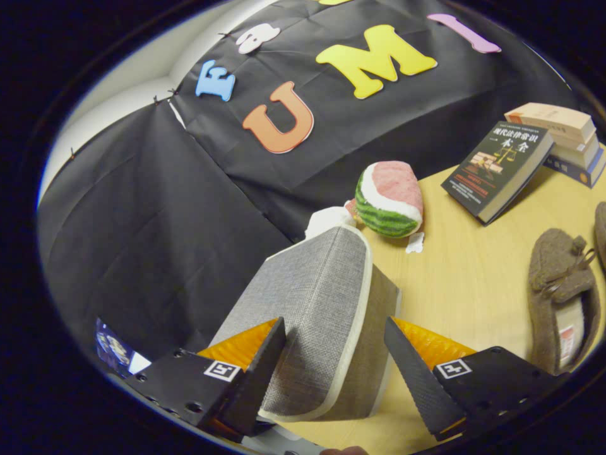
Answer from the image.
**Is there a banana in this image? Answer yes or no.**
No

**Find the depth of the dark-covered book @ (497, 170). Roughly is fine. Don't use digits.**
Twenty-three centimetres

**Is it the case that the watermelon-slice plush toy is closer to the camera than point (219, 281)? Answer yes or no.**
Yes

